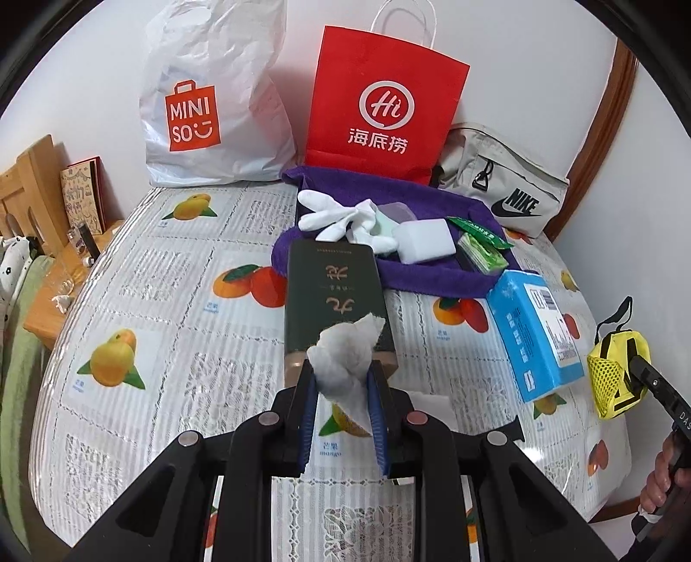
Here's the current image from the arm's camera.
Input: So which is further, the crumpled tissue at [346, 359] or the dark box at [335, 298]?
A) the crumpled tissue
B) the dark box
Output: B)
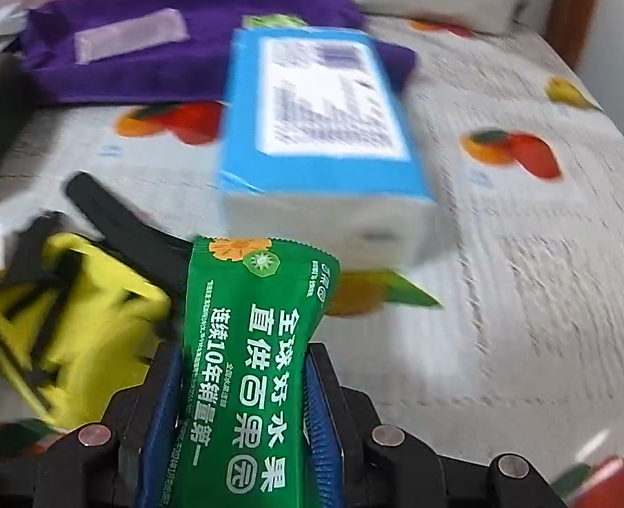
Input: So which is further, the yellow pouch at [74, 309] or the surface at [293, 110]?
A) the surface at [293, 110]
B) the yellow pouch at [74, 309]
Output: A)
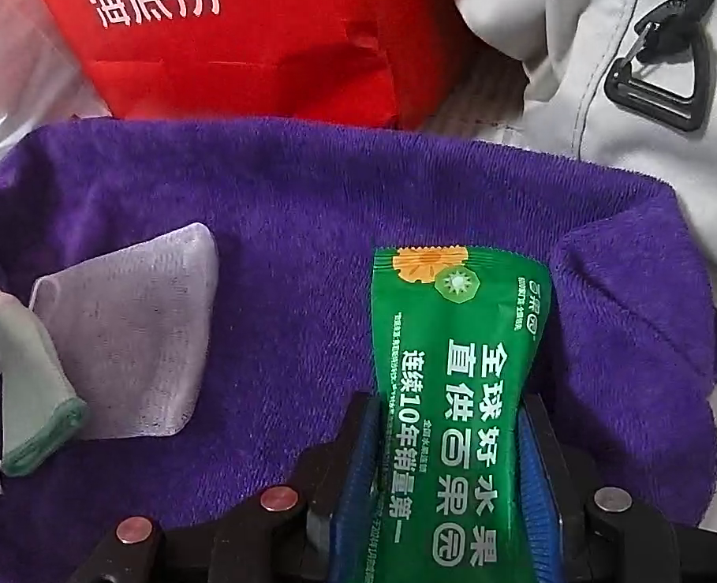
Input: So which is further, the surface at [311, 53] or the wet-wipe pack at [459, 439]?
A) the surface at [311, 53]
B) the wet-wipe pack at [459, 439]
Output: A)
